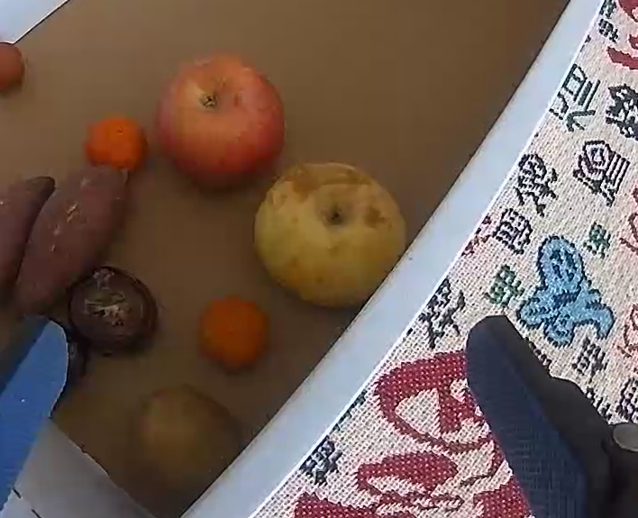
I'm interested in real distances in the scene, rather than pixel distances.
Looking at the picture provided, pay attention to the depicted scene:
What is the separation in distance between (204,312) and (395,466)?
0.116 meters

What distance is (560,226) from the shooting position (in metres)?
0.298

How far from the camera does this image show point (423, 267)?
17.8cm

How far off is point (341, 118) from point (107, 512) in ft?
0.755

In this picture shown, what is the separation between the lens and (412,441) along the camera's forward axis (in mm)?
254

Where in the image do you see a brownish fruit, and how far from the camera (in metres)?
[185,431], 0.208 metres

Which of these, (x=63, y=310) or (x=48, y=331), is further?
(x=63, y=310)

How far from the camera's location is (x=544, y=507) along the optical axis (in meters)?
0.080

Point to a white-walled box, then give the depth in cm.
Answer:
(480, 183), 19.0 cm

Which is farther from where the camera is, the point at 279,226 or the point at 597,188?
the point at 597,188

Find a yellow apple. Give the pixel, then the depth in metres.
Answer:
(329, 234), 0.222 metres

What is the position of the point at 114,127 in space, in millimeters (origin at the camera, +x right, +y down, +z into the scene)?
(-103, -65, 260)

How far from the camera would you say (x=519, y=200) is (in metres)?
0.302

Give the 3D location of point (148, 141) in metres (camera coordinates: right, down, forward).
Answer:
(-0.091, -0.062, 0.282)

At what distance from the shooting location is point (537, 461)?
0.084 meters

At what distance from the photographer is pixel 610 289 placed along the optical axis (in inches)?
11.27

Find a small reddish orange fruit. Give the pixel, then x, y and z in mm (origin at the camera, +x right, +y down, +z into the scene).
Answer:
[0,68], at (-187, -108, 273)

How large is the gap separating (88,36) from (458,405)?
306 millimetres

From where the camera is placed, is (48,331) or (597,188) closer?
(48,331)

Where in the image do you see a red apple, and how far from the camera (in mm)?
(221, 120), 237 mm

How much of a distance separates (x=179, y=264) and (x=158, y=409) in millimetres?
78

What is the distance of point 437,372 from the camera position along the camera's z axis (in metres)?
0.267
